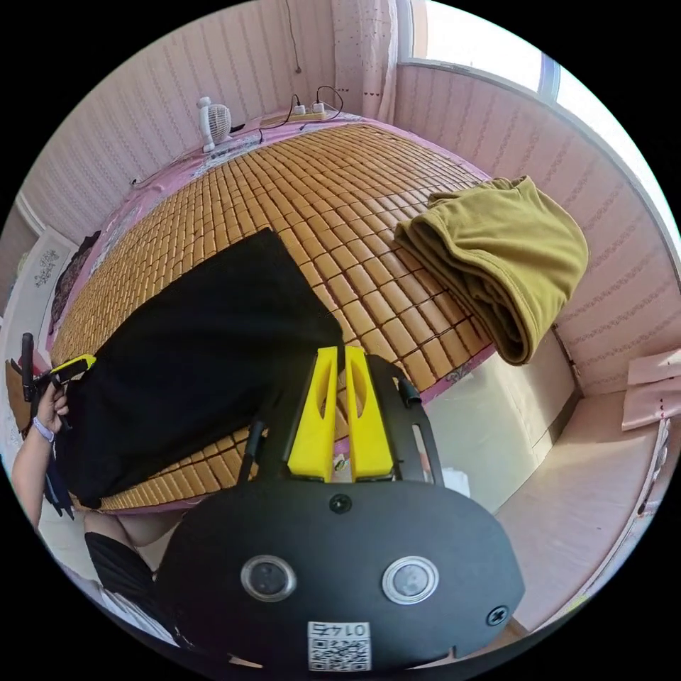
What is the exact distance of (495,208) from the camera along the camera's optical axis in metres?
0.217

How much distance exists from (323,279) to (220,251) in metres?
0.213

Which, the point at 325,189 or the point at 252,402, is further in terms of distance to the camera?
the point at 325,189

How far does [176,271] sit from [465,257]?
1.695 feet

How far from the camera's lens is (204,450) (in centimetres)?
20.6

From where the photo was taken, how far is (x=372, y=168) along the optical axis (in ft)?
1.247

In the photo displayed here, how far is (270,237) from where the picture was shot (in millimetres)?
304

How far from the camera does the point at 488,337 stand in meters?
0.237

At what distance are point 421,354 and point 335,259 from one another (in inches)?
7.24

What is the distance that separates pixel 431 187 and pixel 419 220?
23.6 cm

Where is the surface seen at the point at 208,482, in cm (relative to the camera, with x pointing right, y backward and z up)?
(-17.9, -19.2, -18.0)

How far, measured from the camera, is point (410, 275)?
10.55 inches

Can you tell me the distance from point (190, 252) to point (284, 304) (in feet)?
0.980

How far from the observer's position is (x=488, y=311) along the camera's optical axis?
0.227 metres

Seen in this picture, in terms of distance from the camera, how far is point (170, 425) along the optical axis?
197 mm

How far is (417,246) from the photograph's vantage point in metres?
0.262

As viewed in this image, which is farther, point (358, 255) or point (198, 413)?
point (358, 255)

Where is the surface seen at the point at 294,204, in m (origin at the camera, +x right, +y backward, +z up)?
(-0.100, -0.338, 0.288)

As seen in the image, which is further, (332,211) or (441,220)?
(332,211)

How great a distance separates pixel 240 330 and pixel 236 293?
2.69 inches

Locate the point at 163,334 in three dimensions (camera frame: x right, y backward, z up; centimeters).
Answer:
(-27.4, -23.1, 1.9)
